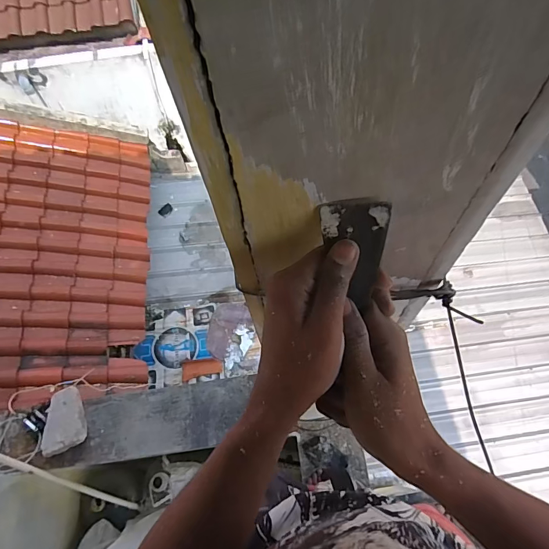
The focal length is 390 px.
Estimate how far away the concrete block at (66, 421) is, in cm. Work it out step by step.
Edge pixels: (64, 388), (63, 452)
Actual size: about 22.7 cm
Apparent size = sqrt((64 - 63)^2 + (452 - 388)^2) = 64 px
Depth = focal length * actual size / apparent size = 390 * 22.7 / 64 = 138.3 cm
